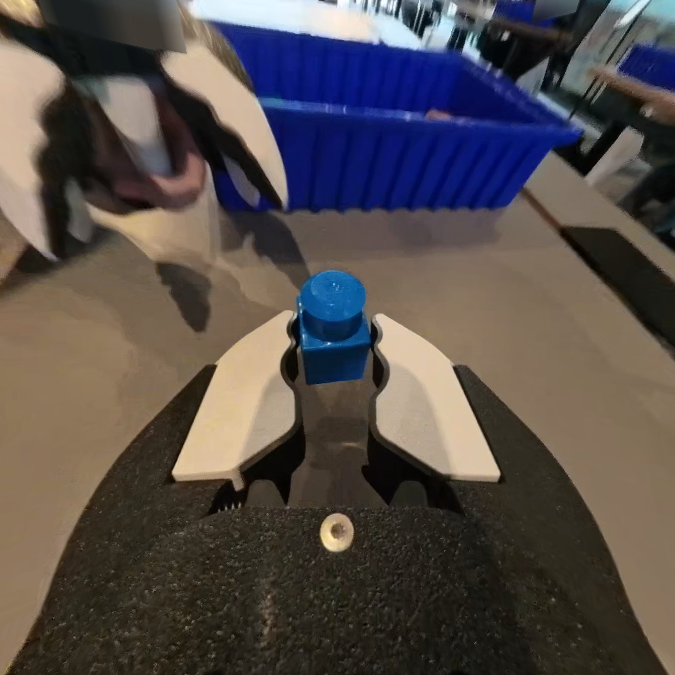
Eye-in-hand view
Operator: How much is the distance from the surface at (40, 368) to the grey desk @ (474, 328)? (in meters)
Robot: It comes to 0.328 meters.
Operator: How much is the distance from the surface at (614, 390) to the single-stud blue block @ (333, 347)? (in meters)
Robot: It comes to 0.274 meters.
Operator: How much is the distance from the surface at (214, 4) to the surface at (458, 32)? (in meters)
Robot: It comes to 3.433 meters.
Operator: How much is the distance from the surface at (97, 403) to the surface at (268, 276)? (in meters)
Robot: It comes to 0.153 meters.
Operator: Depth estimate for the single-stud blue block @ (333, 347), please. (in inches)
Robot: It's roughly 4.7 inches from the lens.
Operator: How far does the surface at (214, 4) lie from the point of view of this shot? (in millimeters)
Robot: It's roughly 836 millimeters from the lens.
